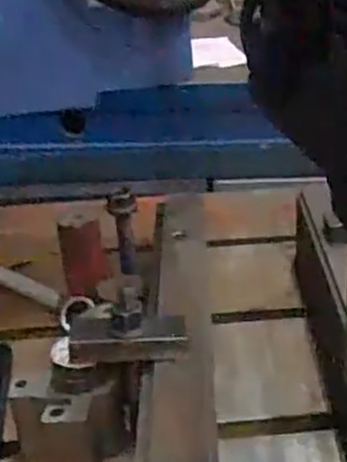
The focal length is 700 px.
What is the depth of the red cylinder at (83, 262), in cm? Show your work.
Edge pixels: (77, 213), (92, 299)
Real size ≈ 8.3 cm
Size in the image = √((92 − 77)² + (299 − 213)²) = 87 px
Depth = focal length × real size / size in the image = 700 × 8.3 / 87 = 66.8 cm
